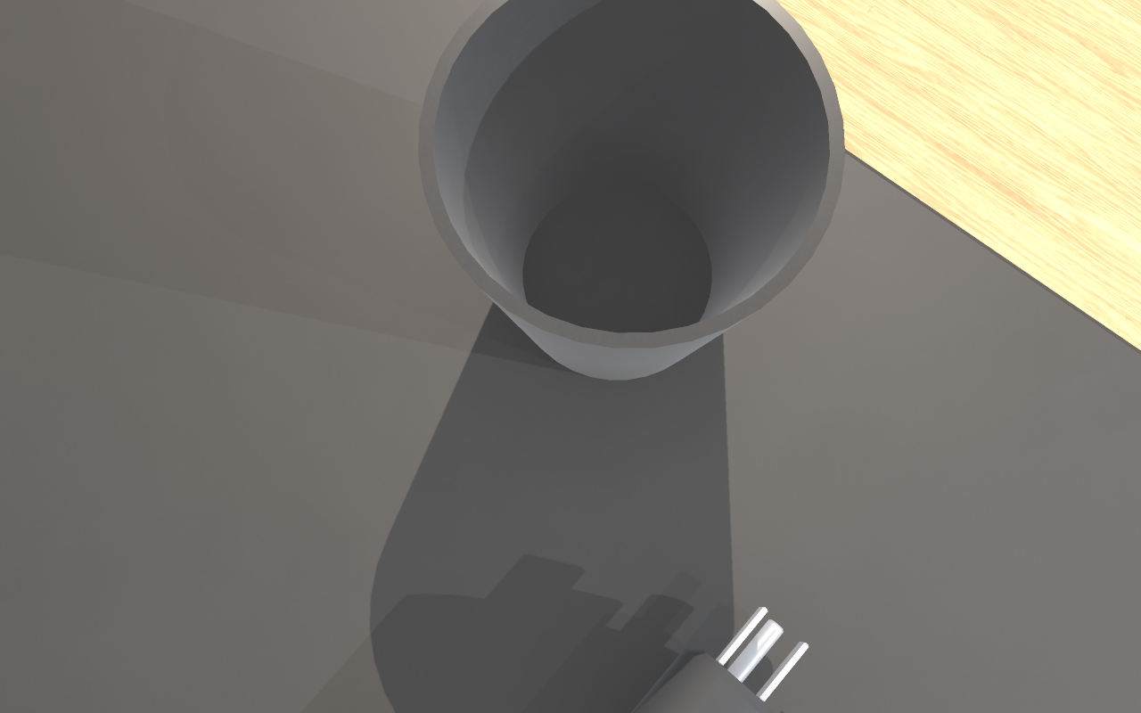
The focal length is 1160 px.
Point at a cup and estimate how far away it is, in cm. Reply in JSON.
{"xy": [630, 168], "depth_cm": 31.6}
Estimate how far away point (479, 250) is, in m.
0.252
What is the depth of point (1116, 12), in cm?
111.9
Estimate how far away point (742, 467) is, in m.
0.313
